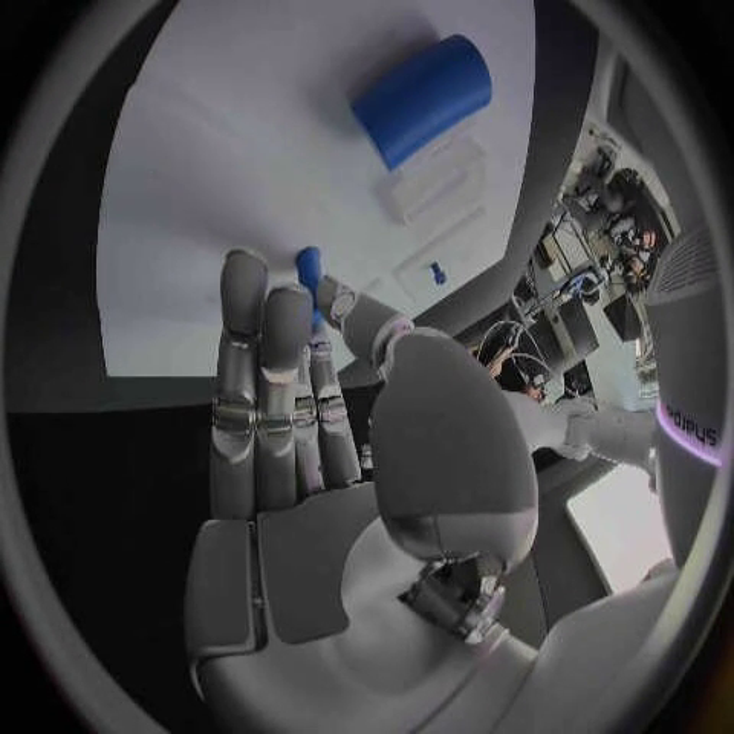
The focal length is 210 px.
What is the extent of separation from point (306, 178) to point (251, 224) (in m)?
0.038

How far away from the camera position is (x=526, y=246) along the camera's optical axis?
10.89 inches

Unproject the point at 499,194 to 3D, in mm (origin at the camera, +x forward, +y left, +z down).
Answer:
(148, -136, -135)

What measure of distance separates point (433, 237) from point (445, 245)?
0.061 ft

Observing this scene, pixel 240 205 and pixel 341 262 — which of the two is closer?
pixel 240 205

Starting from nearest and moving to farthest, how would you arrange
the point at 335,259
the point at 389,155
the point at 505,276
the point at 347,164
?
the point at 389,155 → the point at 347,164 → the point at 335,259 → the point at 505,276

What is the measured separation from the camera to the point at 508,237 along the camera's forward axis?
22.5cm

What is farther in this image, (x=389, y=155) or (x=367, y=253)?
(x=367, y=253)

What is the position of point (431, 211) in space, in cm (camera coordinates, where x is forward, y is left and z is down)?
(14.9, -6.0, -10.5)

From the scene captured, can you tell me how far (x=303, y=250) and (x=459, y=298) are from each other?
0.347 meters

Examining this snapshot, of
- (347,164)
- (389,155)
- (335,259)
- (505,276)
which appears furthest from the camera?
(505,276)

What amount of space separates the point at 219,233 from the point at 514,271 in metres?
0.508

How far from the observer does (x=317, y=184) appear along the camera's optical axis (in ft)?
0.321

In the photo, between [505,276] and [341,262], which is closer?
[341,262]

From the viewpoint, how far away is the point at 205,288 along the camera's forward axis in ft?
0.375

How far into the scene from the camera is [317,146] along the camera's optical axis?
0.261ft

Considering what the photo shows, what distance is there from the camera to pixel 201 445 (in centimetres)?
26.3

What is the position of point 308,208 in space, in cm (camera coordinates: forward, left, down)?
(10.9, 3.2, -7.7)

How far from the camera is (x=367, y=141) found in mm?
86

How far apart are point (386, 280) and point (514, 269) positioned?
346mm

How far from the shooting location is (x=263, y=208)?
3.74 inches

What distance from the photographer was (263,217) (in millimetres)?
100

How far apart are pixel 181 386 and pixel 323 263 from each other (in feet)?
0.762
